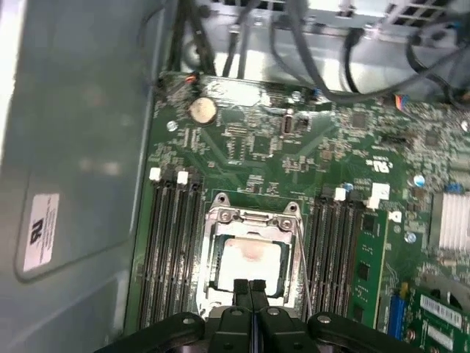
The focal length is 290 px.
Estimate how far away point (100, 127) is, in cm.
15.5
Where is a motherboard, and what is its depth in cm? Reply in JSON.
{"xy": [333, 202], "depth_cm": 21.8}
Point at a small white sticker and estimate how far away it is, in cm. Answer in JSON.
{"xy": [42, 218], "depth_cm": 11.8}
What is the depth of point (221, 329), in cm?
9.8
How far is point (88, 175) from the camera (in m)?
0.149
